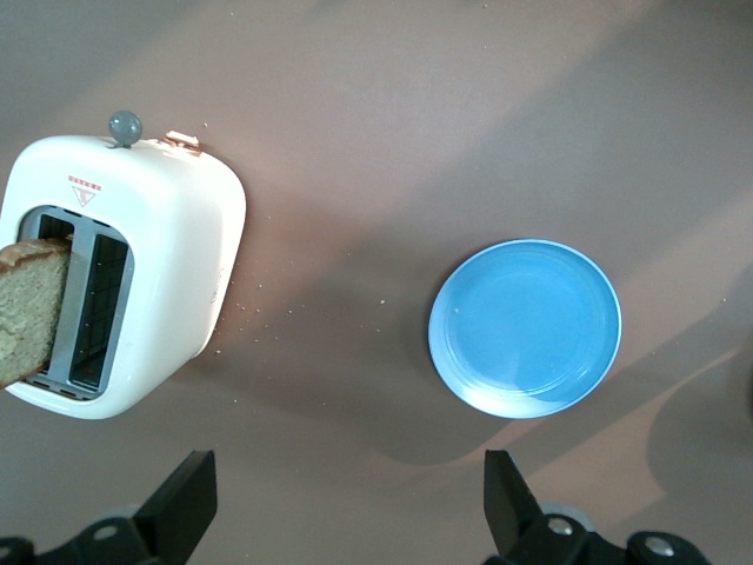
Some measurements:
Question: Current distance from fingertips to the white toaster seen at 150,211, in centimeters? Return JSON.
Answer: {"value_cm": 25.0}

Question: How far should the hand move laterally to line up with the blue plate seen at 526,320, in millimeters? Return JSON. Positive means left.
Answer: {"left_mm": -168}

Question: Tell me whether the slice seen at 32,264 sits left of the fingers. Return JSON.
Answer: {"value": true}

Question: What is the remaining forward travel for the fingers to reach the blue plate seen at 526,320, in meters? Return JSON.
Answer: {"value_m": 0.332}

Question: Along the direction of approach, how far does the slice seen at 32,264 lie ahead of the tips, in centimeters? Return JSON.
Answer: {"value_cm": 15.7}

